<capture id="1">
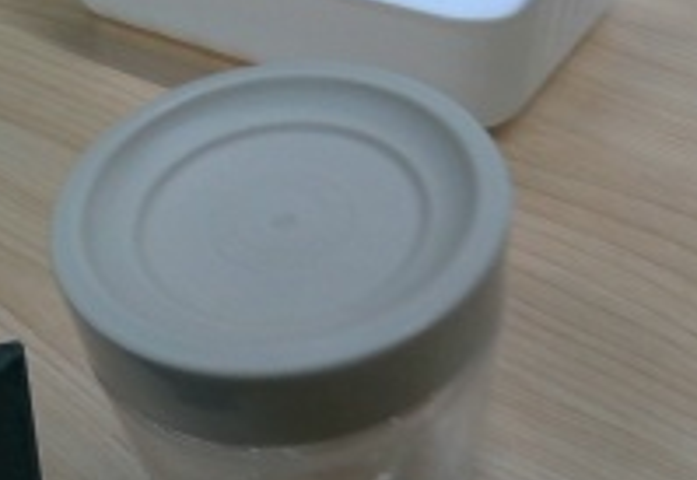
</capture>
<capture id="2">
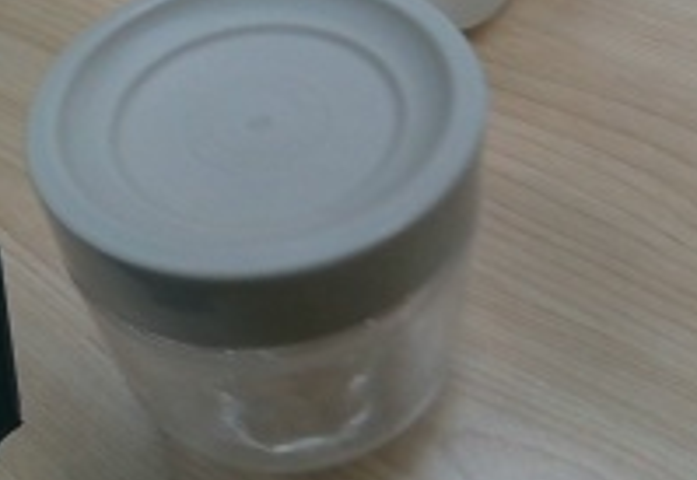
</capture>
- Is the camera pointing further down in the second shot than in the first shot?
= yes
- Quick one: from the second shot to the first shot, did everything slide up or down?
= down
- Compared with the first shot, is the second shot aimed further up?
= no
